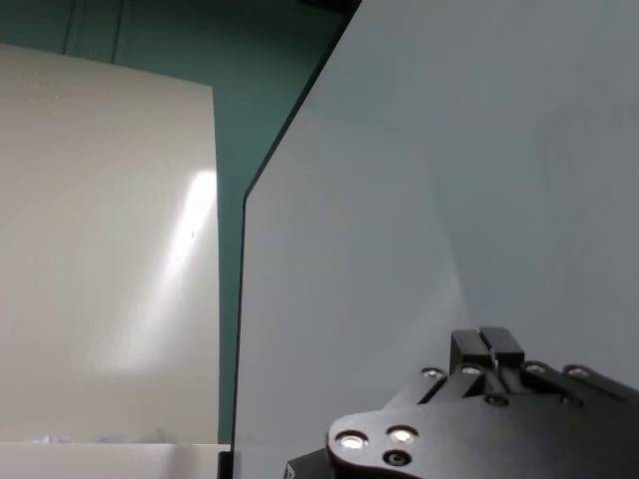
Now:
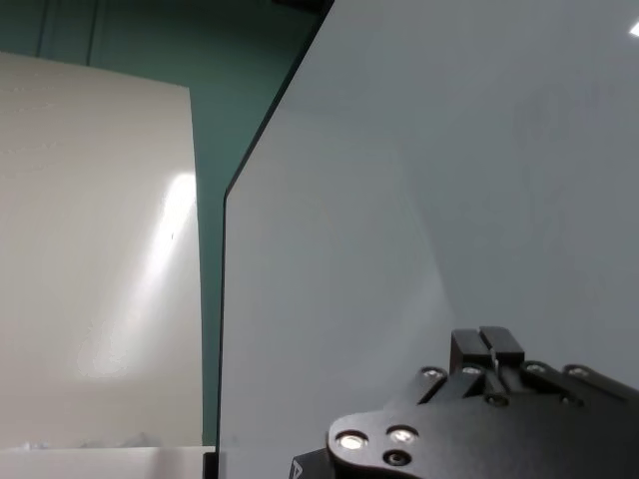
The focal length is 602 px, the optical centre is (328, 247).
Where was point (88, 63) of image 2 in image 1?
[113, 61]
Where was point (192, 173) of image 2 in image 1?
[213, 171]
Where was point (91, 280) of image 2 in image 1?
[112, 276]
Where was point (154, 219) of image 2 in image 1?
[175, 216]
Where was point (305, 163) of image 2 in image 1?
[326, 164]
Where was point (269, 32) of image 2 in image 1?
[292, 32]
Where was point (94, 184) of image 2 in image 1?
[117, 180]
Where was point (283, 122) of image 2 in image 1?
[305, 122]
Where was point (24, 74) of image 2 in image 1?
[50, 71]
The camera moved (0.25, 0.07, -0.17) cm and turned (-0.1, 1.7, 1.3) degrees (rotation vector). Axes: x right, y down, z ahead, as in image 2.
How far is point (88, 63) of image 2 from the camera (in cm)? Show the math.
In image 1: (113, 61)
Lens distortion: small
Corrected for the turn = (113, 61) rotated by (0.1, -1.7, -1.3) degrees = (88, 63)
Parallax in x = 88 - 88 = 0 px, too small to triangulate
Depth by eye ~ 171.5 cm
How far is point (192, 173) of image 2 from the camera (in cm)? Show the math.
In image 1: (213, 171)
Lens distortion: small
Corrected for the turn = (213, 171) rotated by (0.1, -1.7, -1.3) degrees = (193, 172)
Parallax in x = 193 - 192 = 1 px, too small to triangulate
Depth by eye ~ 156.1 cm
